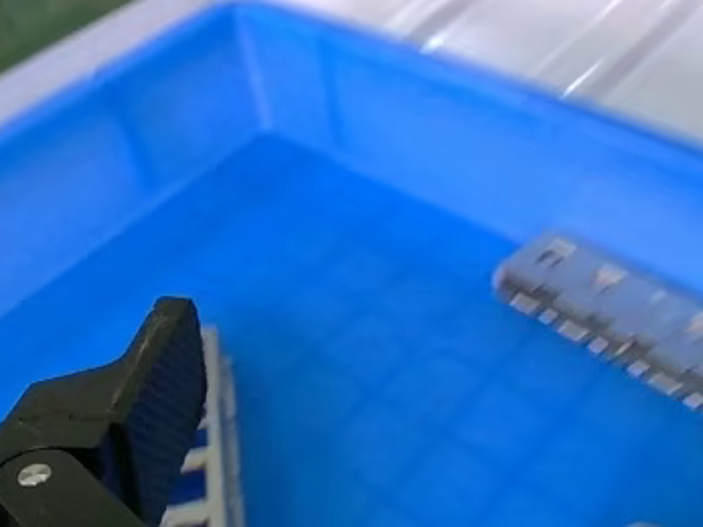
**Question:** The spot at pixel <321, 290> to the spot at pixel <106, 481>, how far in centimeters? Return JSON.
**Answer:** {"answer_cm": 26.3}

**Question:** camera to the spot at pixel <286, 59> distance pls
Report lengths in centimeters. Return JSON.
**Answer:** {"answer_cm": 42.5}

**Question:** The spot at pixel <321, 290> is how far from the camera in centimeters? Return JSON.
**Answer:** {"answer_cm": 38.1}

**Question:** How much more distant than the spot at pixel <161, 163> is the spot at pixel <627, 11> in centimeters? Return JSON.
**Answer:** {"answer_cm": 7.3}

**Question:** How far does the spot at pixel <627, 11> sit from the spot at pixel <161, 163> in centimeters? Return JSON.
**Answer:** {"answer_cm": 28.3}

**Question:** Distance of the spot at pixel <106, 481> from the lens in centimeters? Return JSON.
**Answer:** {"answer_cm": 12.0}

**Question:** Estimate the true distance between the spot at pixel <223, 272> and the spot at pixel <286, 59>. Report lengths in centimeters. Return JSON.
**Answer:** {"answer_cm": 10.7}

